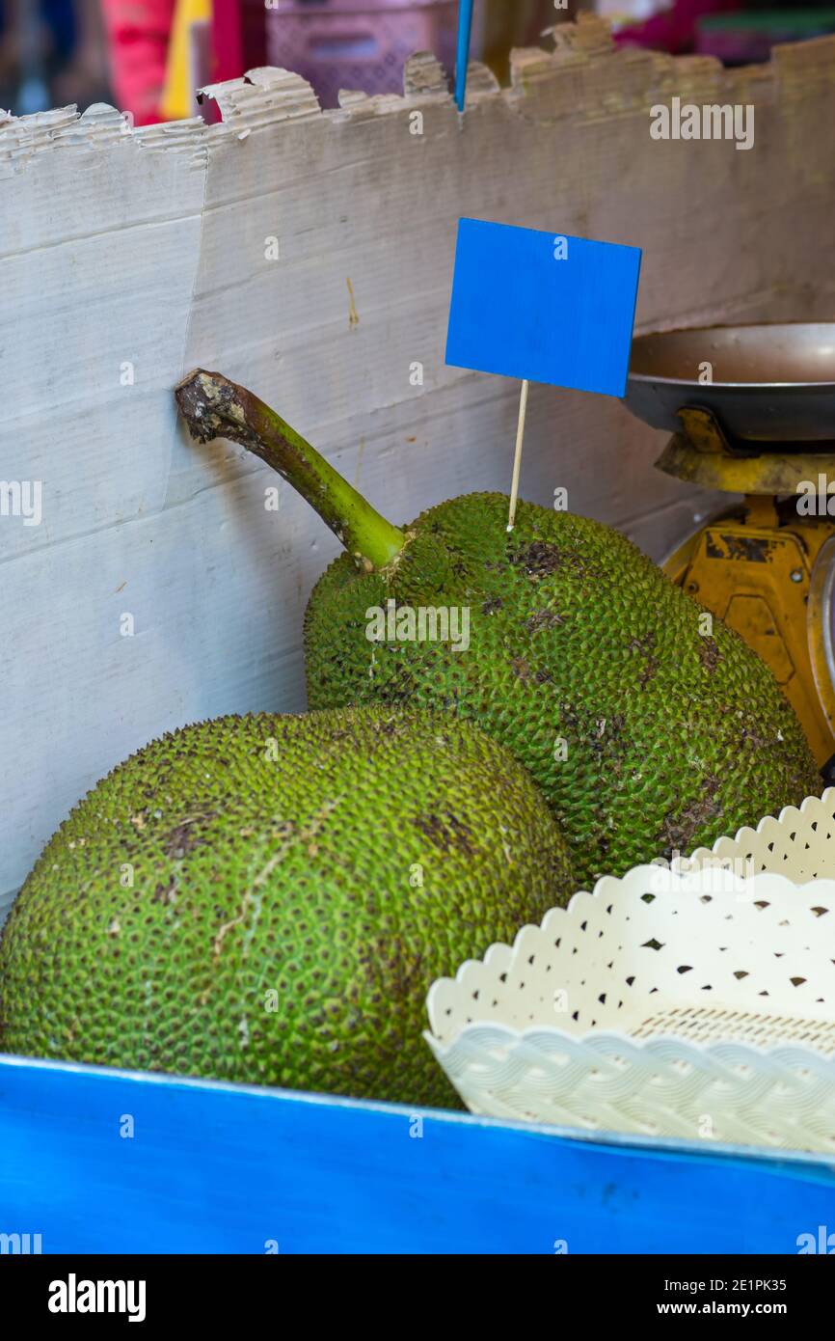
The longest visible dimension of the jackfruit stem seen at (x=289, y=463) is 0.2 m.
In the real world, the longest dimension of the green jackfruit seen at (x=542, y=656) is about 0.5 m.
The jackfruit stem seen at (x=289, y=463) sits 1.6 m from the camera.
